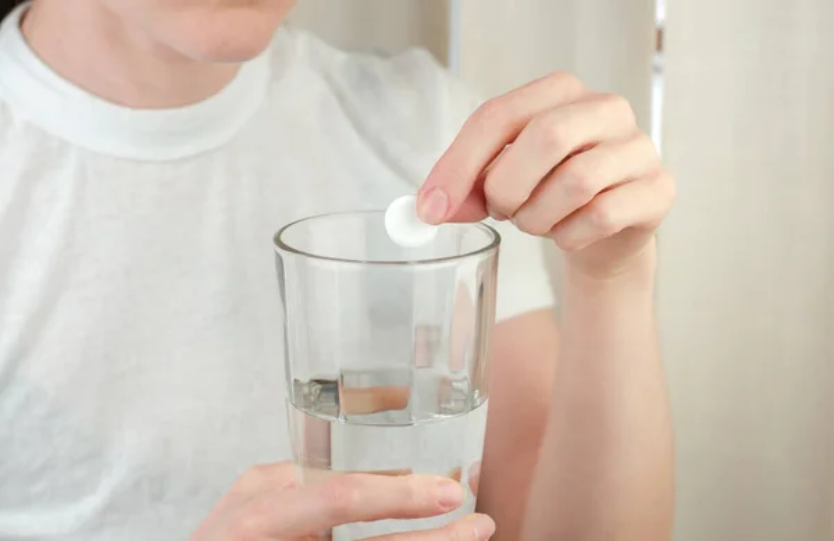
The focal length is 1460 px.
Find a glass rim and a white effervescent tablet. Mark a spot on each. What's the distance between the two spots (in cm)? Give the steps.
Glass rim: pixel (381, 263), depth ≈ 50.7 cm
White effervescent tablet: pixel (407, 224), depth ≈ 54.7 cm
Offset in the image plane ≈ 1.7 cm
Depth offset = 54.7 - 50.7 = 4.0 cm
Straight-line distance = √(offset in the image plane² + depth offset²) = √(1.7² + 4.0²) = 4.3 cm
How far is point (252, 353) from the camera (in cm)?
76.9
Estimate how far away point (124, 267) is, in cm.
75.5
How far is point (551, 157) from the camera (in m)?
0.554
